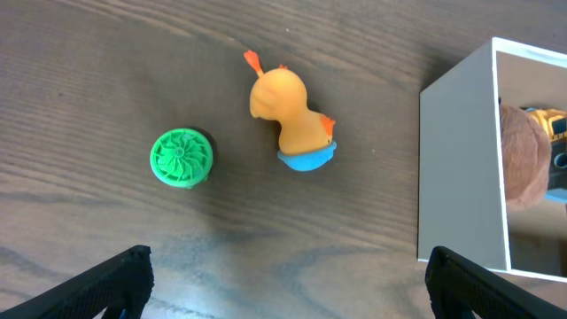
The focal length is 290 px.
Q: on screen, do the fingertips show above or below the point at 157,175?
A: In the photo, the fingertips are below the point at 157,175.
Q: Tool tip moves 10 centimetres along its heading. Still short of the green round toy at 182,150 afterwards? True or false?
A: true
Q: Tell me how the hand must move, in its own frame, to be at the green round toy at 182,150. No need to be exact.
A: The gripper should go 0.09 metres to the left, 0.03 metres down and 0.15 metres forward.
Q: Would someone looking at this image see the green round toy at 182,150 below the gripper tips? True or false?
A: False.
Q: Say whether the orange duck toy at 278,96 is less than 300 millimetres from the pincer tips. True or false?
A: true
